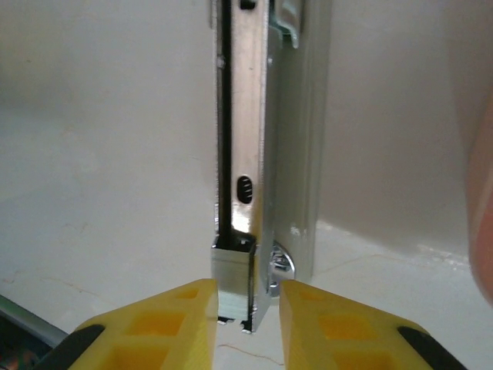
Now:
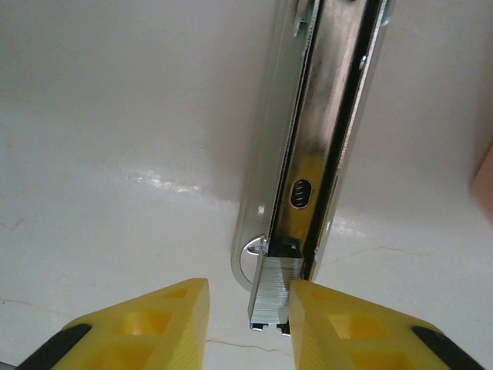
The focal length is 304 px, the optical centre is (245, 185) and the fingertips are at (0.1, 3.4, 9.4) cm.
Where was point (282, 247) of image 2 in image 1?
[236, 243]
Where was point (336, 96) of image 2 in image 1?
[255, 96]
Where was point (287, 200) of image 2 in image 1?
[234, 196]
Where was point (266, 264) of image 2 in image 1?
[218, 257]
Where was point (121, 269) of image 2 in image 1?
[153, 269]
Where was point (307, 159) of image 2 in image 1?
[244, 156]
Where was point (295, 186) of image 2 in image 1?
[240, 183]
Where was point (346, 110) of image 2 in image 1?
[266, 108]
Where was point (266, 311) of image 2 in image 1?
[232, 306]
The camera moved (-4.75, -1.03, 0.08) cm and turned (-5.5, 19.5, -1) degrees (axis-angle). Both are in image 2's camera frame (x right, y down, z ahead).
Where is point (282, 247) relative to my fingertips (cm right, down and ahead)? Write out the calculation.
Match in image 1: (236, 243)
Lens distortion: small
Without the rotation = (236, 243) rotated by (5.5, -19.5, 1) degrees = (127, 215)
Disparity in x = 127 - 282 = -155 px
Pixels from centre = 127 - 245 = -118 px
Depth = (focal length * move right - pixels from centre * move ahead) / disparity = (304 * (-4.75) - (-118) * 0.08) / (-155) = (-1444 - (-9.44)) / (-155) = -1434.56 / (-155) = 9.3 cm
Right of the camera = (x - centre x) * depth / focal length = (282 - 245) * 9.3 / 304 = 1.1 cm
Down from the camera = (y - centre y) * depth / focal length = (247 - 185) * 9.3 / 304 = 1.9 cm
Offset = (right, down, depth) - fingertips = (1.1, 1.9, 9.3) - (0.1, 3.4, 9.4) = (1.0, -1.5, -0.1) cm
Is that point where the fingertips would close? maybe
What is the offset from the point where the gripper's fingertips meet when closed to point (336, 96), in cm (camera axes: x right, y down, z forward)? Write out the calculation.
Match in image 1: (255, 96)
Lens distortion: small
Without the rotation = (255, 96) rotated by (5.5, -19.5, 1) degrees = (149, 57)
Disparity in x = 149 - 336 = -187 px
Pixels from centre = 149 - 245 = -96 px
Depth = (focal length * move right - pixels from centre * move ahead) / disparity = (304 * (-4.75) - (-96) * 0.08) / (-187) = (-1444 - (-7.68)) / (-187) = -1436.32 / (-187) = 7.7 cm
Right of the camera = (x - centre x) * depth / focal length = (336 - 245) * 7.7 / 304 = 2.3 cm
Down from the camera = (y - centre y) * depth / focal length = (96 - 185) * 7.7 / 304 = -2.3 cm
Offset = (right, down, depth) - fingertips = (2.3, -2.3, 7.7) - (0.1, 3.4, 9.4) = (2.2, -5.7, -1.7) cm
Is that point where the fingertips would close? no
